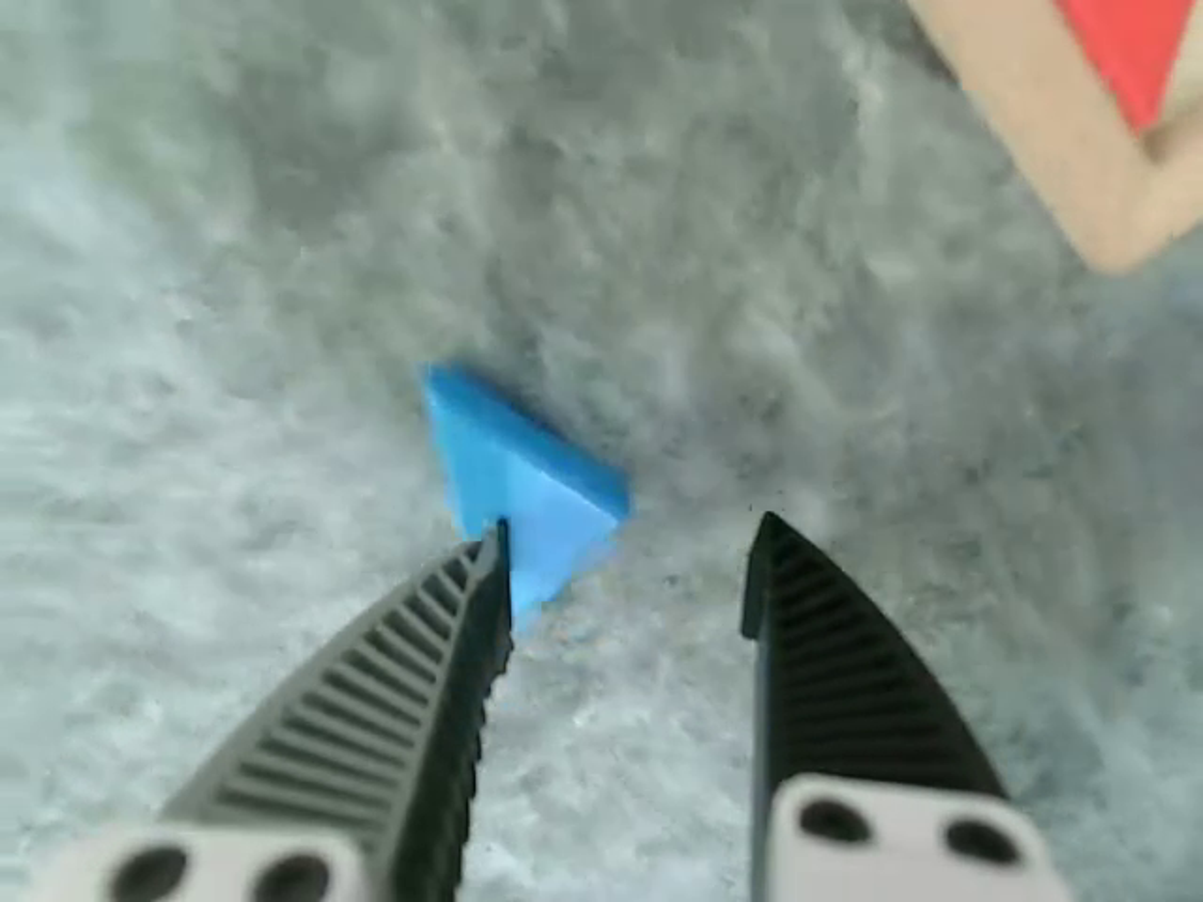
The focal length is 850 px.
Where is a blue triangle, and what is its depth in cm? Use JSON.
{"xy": [525, 495], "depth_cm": 11.5}
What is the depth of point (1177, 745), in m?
0.15
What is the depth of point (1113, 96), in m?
0.09
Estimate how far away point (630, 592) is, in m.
0.13
